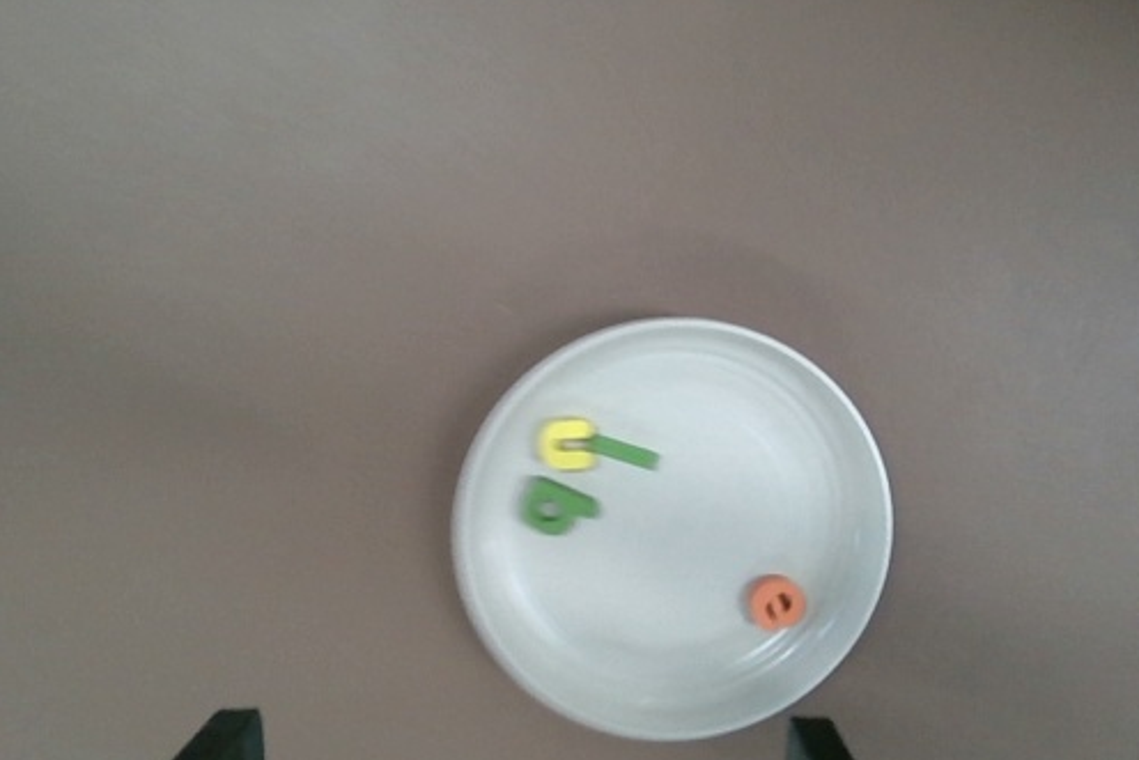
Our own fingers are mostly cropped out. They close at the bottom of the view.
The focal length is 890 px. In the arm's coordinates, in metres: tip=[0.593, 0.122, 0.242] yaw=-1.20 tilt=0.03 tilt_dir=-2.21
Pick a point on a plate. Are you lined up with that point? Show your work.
Plate: at (706, 464)
Going straight down, the gripper lands at: (552, 463)
Gap right in the picture ≈ 0.072 m
Gap up in the picture ≈ -0.002 m
Picture right, in the arm's axes = (cos(yaw), sin(yaw)) = (cos(-1.20), sin(-1.20)) = (0.362, -0.932)
Picture up, in the arm's axes = (-sin(yaw), cos(yaw)) = (0.932, 0.362)
Move = gap right × picture right + gap up × picture up = 0.072 × (0.362, -0.932) + (-0.002) × (0.932, 0.362) = (0.024, -0.068) m
Target = tip + move = (0.593, 0.122) + (0.024, -0.068) = (0.617, 0.054) m
Length of the move = √(0.024² + (-0.068)²) = 0.072 m
Lined up (within 0.02 m)? 0.072 ≥ 0.02, so no
